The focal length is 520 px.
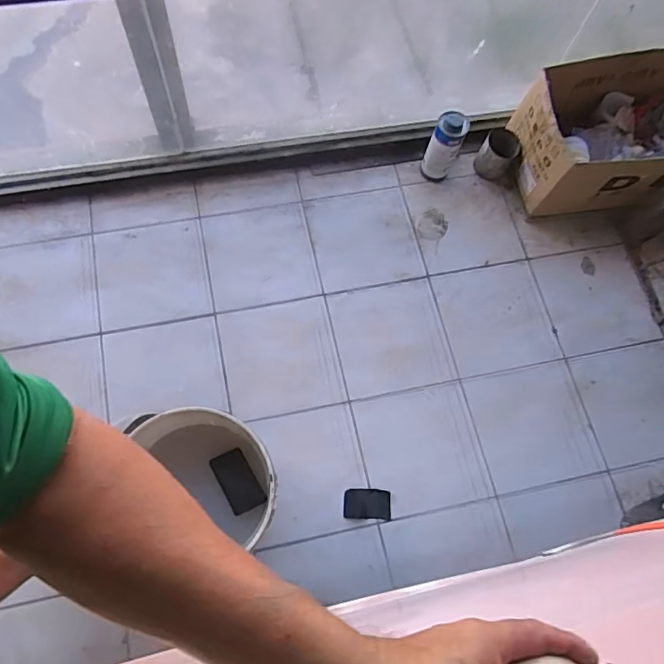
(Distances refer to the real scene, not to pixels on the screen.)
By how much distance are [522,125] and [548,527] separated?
109.0 cm

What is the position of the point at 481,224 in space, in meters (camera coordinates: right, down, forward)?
(0.433, -0.314, 1.533)

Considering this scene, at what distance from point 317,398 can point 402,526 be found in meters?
0.372

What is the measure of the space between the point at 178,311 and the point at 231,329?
161 mm

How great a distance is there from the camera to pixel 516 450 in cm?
133.8

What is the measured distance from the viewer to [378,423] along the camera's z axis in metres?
1.335

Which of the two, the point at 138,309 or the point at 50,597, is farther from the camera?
the point at 138,309

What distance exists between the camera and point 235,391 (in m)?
1.347

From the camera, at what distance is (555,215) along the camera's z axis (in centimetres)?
157.1

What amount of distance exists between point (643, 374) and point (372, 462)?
796 millimetres

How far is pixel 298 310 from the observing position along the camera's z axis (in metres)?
1.438

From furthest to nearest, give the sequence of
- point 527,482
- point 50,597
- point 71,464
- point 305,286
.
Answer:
point 305,286, point 527,482, point 50,597, point 71,464

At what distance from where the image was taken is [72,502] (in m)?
0.283

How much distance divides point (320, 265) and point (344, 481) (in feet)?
2.001

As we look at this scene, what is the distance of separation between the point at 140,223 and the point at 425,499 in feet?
3.651

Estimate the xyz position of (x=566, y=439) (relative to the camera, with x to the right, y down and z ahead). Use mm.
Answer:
(599, 275, 1356)

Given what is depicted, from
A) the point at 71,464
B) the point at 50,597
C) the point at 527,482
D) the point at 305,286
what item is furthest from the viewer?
the point at 305,286

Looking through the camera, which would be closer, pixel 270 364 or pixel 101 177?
pixel 270 364

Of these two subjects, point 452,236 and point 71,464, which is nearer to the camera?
point 71,464

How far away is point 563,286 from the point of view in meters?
1.539

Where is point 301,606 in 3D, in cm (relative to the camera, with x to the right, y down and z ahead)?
(-1.8, 15.6, 29.4)

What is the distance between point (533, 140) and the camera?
146.6 cm

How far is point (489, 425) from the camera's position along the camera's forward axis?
1358 millimetres
